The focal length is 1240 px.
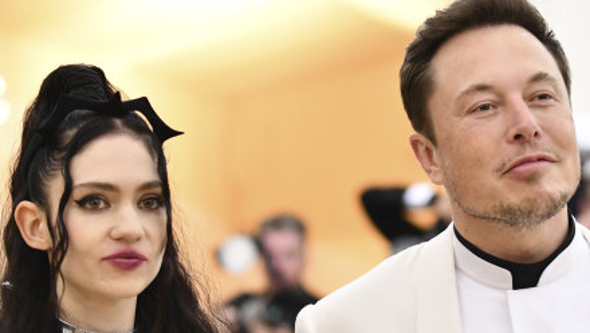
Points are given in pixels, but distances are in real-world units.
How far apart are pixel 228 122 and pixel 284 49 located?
1232mm

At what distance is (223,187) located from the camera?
10.1 m

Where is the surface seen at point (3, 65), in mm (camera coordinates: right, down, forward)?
(-1884, -654, 8053)

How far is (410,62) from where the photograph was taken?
107 inches

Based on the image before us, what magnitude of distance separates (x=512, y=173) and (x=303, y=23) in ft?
21.1

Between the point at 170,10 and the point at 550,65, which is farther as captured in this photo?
the point at 170,10

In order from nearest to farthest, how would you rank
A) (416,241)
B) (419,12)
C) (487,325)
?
(487,325), (416,241), (419,12)

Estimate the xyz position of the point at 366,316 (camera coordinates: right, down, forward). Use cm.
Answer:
(15, 31, 259)

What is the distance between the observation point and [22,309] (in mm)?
2599

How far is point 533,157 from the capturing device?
2430 mm

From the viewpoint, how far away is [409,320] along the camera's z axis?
8.43 ft

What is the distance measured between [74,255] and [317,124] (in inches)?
286

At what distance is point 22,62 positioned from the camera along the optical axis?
26.7 feet

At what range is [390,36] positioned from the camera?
883 cm

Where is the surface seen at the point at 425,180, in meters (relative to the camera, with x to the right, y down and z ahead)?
(0.97, 0.10, 9.18)

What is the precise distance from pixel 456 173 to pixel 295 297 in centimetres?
274

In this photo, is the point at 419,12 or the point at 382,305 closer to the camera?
the point at 382,305

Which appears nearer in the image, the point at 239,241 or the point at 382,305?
the point at 382,305

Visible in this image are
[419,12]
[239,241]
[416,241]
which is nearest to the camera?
[416,241]

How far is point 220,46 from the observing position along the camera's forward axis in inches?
358

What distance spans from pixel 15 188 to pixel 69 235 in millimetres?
225

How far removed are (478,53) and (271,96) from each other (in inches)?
292

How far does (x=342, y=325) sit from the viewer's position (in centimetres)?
258
